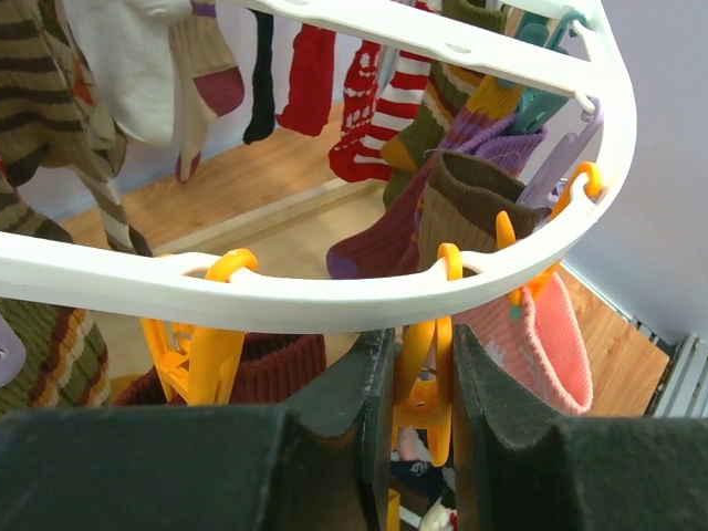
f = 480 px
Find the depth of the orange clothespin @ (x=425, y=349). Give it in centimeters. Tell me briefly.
Roughly 13.0 centimetres from the viewpoint.
